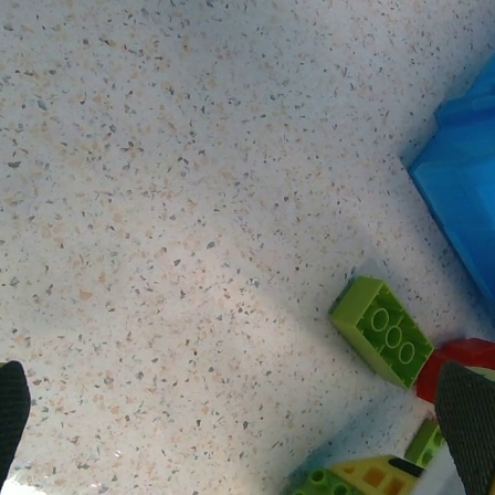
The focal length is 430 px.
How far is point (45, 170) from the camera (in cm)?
17.1
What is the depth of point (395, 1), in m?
0.26
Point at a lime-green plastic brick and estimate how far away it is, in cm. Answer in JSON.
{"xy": [370, 317], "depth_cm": 23.2}
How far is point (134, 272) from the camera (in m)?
0.19
